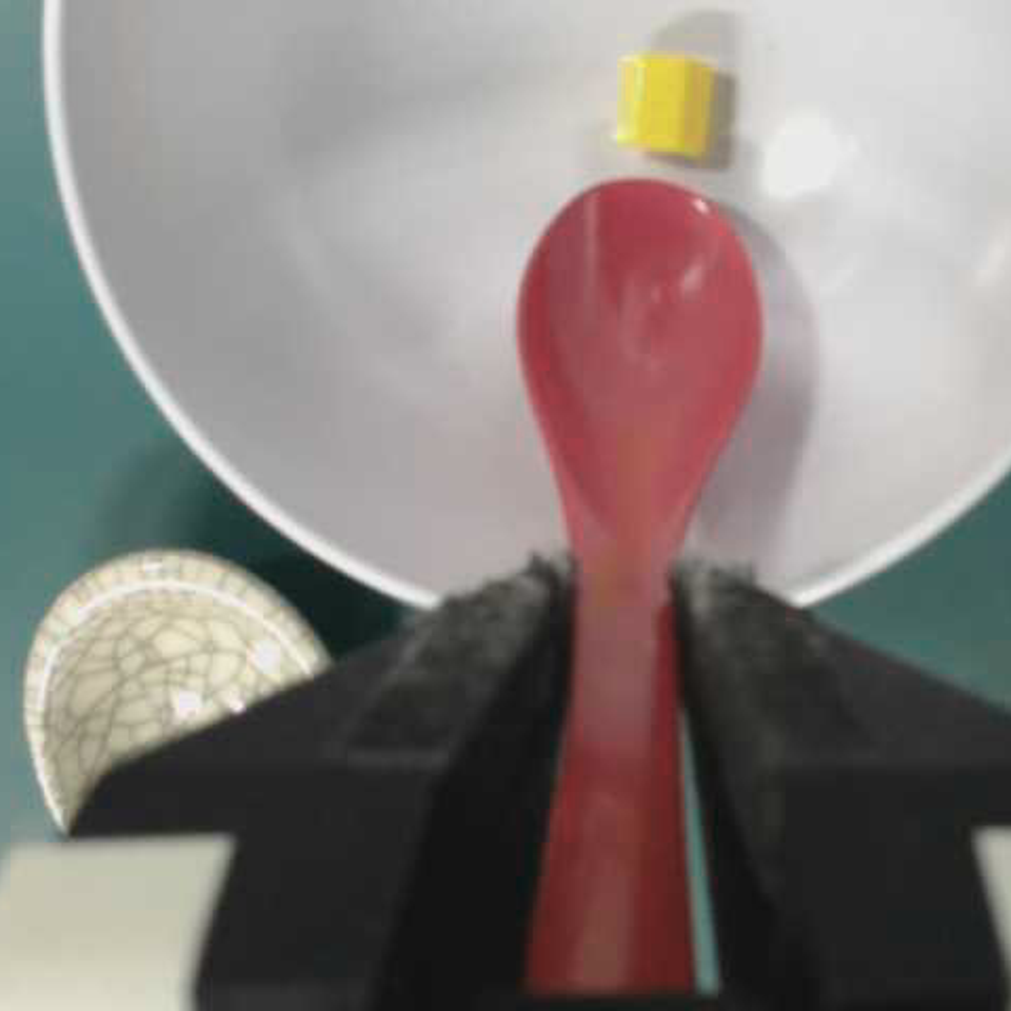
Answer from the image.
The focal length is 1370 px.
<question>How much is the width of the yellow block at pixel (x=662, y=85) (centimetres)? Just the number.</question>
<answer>1.5</answer>
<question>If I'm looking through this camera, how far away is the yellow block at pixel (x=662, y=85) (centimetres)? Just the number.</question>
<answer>21.5</answer>
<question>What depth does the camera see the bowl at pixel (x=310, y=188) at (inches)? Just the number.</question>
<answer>8.7</answer>
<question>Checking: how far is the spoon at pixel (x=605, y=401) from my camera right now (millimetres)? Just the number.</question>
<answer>186</answer>
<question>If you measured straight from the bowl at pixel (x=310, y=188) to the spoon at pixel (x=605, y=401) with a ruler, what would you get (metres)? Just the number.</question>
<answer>0.071</answer>
